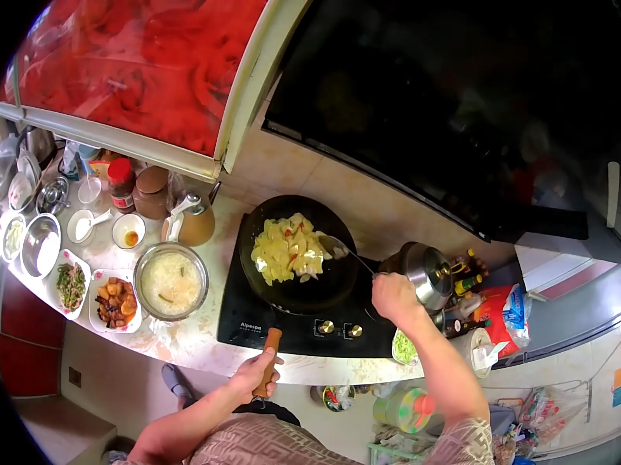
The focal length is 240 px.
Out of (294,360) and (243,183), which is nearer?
(294,360)

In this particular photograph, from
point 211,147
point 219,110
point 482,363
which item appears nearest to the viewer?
point 219,110

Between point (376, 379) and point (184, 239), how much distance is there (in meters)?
0.739

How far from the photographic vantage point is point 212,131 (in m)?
0.175

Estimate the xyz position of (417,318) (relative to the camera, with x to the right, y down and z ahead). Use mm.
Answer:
(174, 142, 346)

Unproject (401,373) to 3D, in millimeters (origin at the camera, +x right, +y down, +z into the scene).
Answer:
(312, 509, 703)

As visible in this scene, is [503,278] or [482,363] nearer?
[482,363]

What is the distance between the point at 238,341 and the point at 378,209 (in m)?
0.608

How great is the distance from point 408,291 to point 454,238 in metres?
0.663

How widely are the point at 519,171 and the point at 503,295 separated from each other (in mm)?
517

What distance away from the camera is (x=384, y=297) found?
1.287 feet

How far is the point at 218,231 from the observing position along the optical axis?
70.6 cm

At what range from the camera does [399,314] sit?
1.178 ft

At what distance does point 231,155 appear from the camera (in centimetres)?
21.7

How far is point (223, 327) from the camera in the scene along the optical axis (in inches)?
22.59

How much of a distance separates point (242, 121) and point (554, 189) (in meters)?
1.129

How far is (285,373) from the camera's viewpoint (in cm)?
58.5

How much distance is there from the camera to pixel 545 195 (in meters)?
0.554

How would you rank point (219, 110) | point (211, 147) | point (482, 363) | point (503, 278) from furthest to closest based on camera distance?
point (503, 278) > point (482, 363) > point (211, 147) > point (219, 110)

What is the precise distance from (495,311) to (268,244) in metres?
0.858

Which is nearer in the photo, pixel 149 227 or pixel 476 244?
pixel 149 227

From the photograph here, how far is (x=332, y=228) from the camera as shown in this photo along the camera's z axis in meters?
0.688

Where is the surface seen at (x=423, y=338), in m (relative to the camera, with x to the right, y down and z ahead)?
(0.175, 0.170, 0.320)
